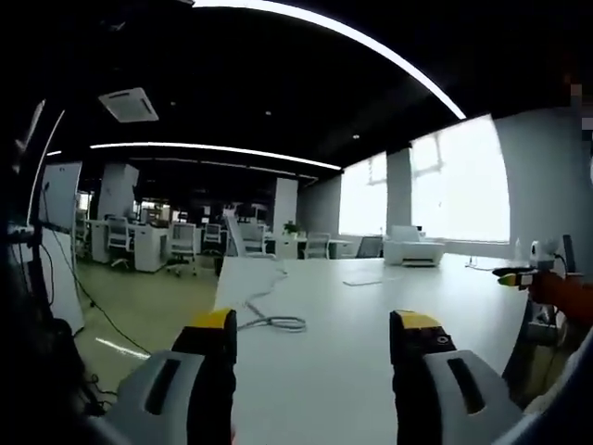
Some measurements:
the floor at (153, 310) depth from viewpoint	1.358 metres
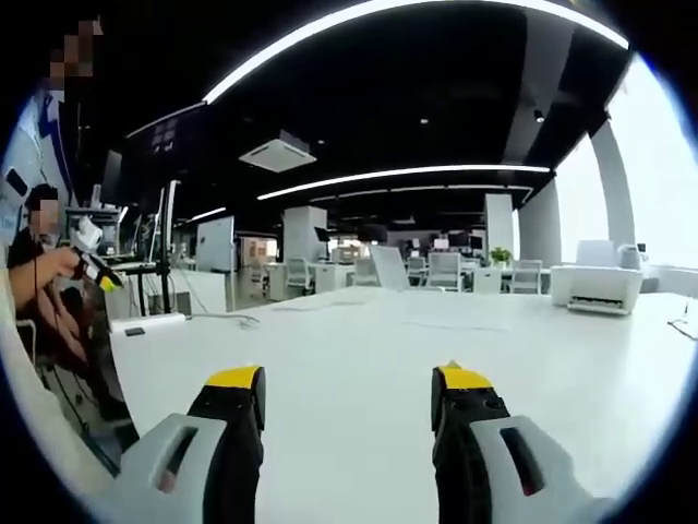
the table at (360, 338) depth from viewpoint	0.452 metres
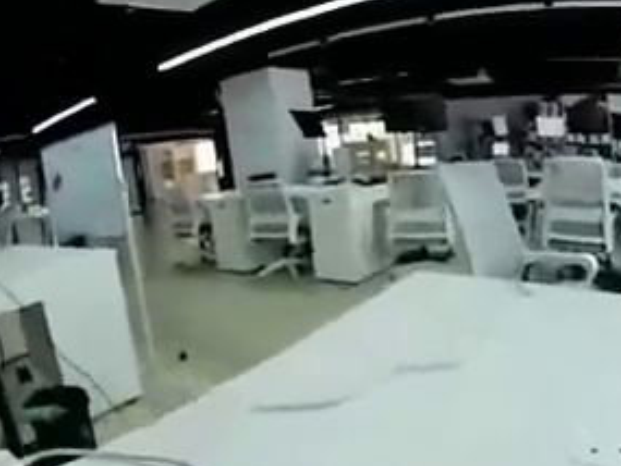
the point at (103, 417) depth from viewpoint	1.824 metres
